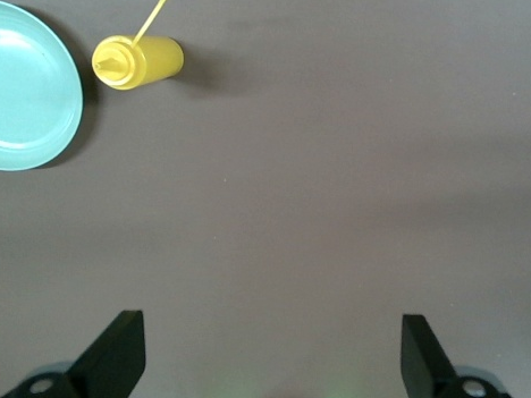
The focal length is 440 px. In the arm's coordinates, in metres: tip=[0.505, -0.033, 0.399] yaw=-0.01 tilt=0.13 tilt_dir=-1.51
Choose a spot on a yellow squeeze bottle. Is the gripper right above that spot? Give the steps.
Yellow squeeze bottle: at (127, 62)
Where the gripper would land: (290, 134)
Gap right in the image ≈ -0.139 m
Gap up in the image ≈ 0.094 m
Image right, in the arm's axes = (cos(yaw), sin(yaw)) = (cos(-0.01), sin(-0.01)) = (1.000, -0.010)
Image up, in the arm's axes = (-sin(yaw), cos(yaw)) = (0.010, 1.000)
Move = gap right × image right + gap up × image up = -0.139 × (1.000, -0.010) + 0.094 × (0.010, 1.000) = (-0.138, 0.095) m
New position = tip + move = (0.505, -0.033) + (-0.138, 0.095) = (0.367, 0.062) m
Length of the move = √((-0.138)² + 0.095²) = 0.168 m
Lined up (within 0.02 m)? 0.168 ≥ 0.02, so no
